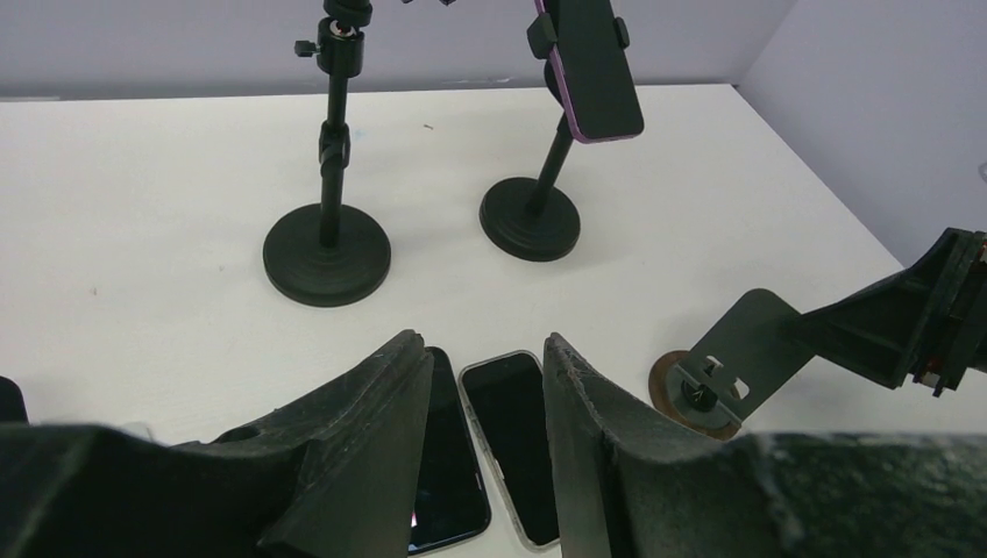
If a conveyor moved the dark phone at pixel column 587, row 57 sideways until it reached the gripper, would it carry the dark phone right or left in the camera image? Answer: left
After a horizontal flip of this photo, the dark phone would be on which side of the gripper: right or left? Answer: left
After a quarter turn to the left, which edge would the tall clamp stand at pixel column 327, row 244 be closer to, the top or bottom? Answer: bottom
